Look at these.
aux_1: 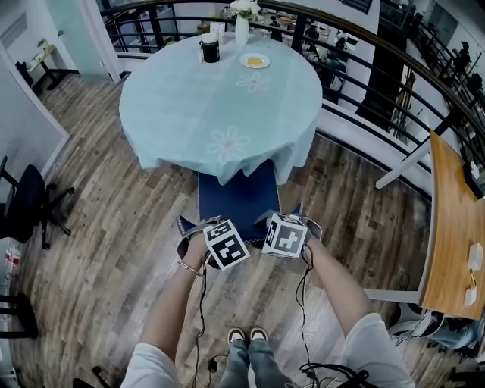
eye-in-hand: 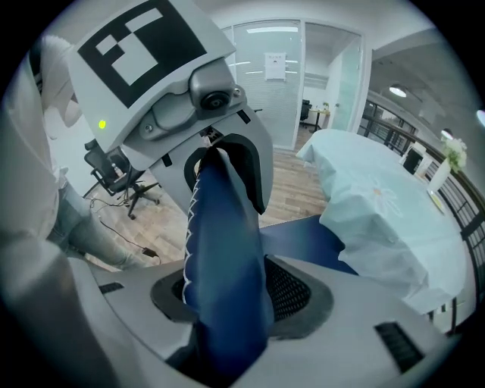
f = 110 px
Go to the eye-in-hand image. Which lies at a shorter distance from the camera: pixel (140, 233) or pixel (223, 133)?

pixel (223, 133)

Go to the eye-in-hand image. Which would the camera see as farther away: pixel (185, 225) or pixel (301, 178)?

pixel (301, 178)

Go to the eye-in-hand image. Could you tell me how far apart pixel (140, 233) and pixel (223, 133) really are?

approx. 145.0 centimeters

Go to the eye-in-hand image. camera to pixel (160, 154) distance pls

approx. 7.1 centimeters

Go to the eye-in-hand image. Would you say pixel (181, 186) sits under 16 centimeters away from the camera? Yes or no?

yes

